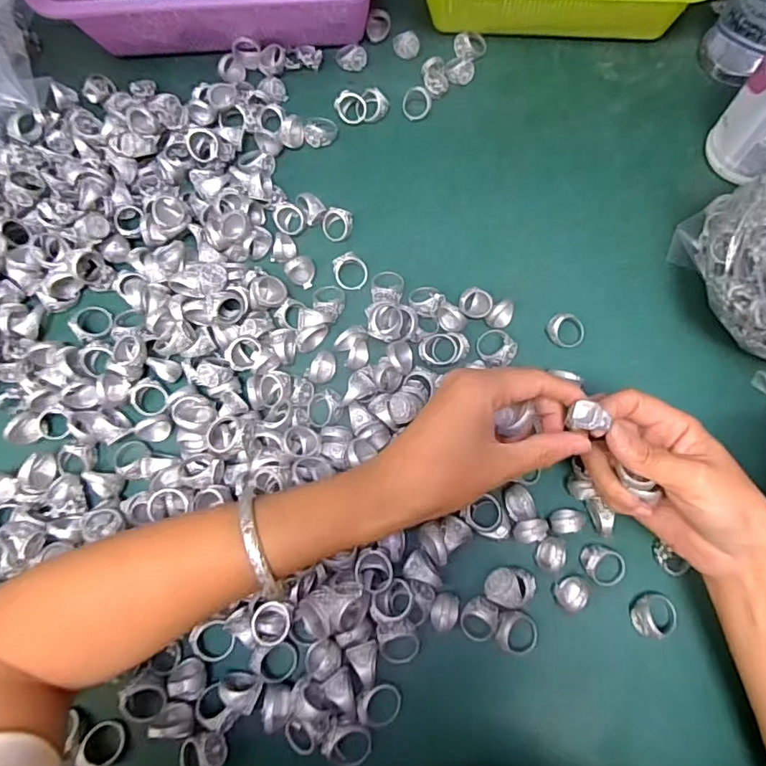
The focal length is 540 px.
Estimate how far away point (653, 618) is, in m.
0.35
